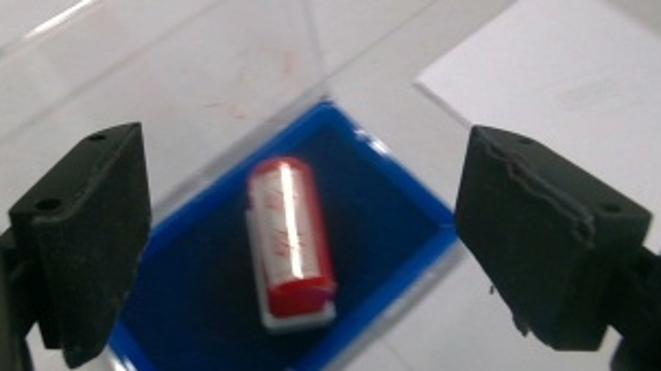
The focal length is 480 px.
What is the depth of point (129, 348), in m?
0.170
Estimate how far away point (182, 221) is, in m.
0.188
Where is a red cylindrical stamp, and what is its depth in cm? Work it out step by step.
Position in the image: (291, 241)
Edge pixels: (271, 160), (303, 314)
Apparent size = √((303 − 271)² + (314 − 160)²) = 157 px
Real size ≈ 5.5 cm
Depth = focal length × real size / apparent size = 480 × 5.5 / 157 = 16.8 cm
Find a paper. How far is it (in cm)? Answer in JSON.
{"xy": [563, 75], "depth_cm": 23.0}
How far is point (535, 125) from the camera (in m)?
0.220
